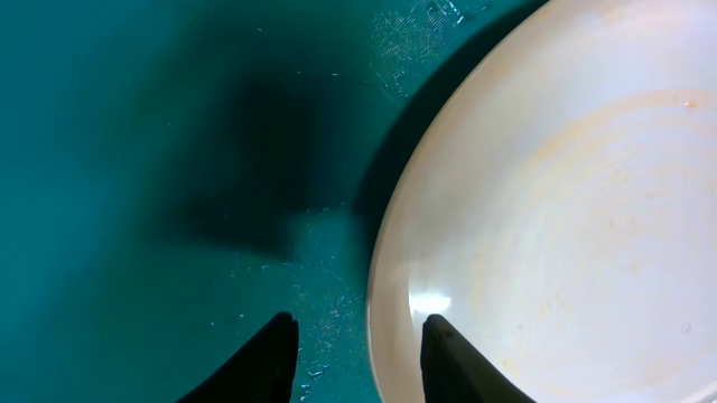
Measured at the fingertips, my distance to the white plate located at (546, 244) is 6.8 centimeters.
